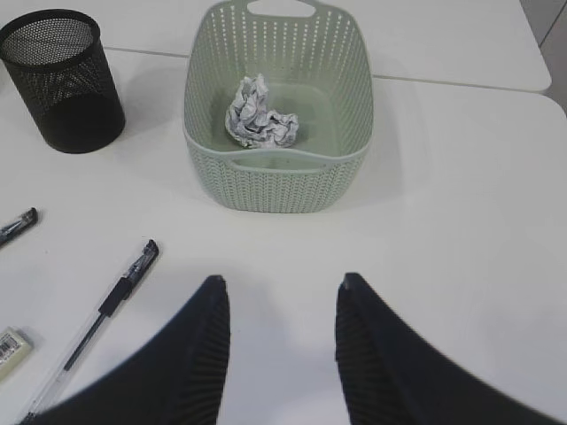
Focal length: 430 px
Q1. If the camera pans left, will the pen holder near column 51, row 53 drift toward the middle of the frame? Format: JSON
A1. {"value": "yes"}

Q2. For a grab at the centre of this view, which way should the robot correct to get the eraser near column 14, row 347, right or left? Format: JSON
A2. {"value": "left"}

